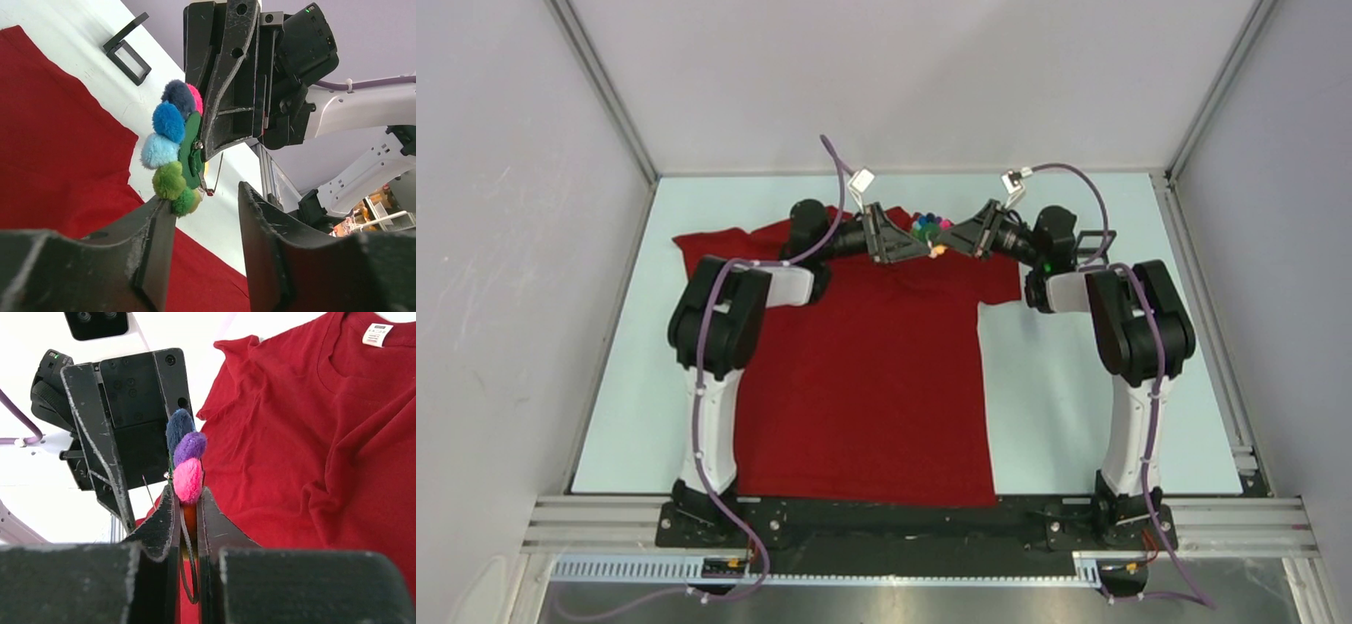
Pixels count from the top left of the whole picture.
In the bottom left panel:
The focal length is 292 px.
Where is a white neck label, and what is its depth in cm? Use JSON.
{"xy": [377, 334], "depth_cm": 27.9}
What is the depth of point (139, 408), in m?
0.219
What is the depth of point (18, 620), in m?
0.030
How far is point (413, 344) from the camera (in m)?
0.248
